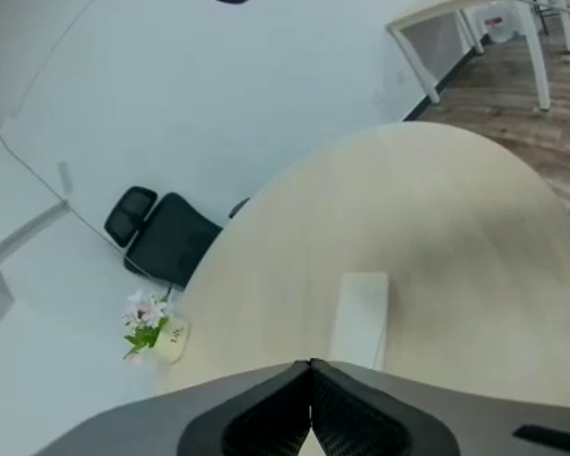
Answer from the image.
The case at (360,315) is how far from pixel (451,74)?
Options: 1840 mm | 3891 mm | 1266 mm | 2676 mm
2676 mm
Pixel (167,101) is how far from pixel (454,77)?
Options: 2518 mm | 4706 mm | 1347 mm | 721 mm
2518 mm
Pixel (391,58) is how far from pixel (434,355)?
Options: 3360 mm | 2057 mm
2057 mm
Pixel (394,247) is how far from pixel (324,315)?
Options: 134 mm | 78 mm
134 mm
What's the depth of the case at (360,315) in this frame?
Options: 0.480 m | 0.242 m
0.242 m
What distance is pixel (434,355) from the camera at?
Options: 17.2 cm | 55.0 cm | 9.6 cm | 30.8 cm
17.2 cm
